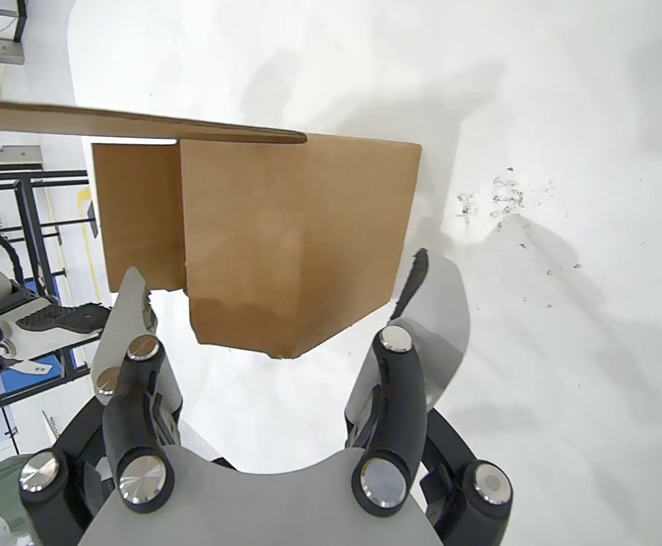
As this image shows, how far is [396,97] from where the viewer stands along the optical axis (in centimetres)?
15.3

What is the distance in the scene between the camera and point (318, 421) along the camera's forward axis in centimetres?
24.4

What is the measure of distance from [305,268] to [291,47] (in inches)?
5.82

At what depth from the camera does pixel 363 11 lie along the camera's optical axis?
0.491 feet

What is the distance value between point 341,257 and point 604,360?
10.5 cm

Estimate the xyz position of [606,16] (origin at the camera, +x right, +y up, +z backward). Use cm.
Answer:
(9.0, 8.2, -10.3)

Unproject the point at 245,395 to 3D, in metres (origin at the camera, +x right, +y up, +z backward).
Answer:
(-0.084, -0.118, -0.305)

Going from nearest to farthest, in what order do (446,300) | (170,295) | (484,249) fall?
(446,300) → (484,249) → (170,295)

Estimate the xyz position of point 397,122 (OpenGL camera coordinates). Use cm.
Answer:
(3.0, 7.1, -15.5)

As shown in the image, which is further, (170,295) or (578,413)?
(170,295)

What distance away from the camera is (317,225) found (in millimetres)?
109

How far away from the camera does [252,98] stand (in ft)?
0.686

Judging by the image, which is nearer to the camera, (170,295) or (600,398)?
(600,398)

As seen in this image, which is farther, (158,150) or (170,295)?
(170,295)

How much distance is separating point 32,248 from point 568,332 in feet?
4.378

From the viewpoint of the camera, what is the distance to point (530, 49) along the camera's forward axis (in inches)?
4.65

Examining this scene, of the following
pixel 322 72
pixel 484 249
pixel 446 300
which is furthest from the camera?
pixel 322 72

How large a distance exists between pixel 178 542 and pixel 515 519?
0.179 m

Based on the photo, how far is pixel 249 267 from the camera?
112 millimetres

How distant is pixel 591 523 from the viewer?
0.144 m

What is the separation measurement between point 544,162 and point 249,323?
0.411 feet

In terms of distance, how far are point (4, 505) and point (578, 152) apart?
8.359 ft

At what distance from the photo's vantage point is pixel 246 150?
0.315 ft
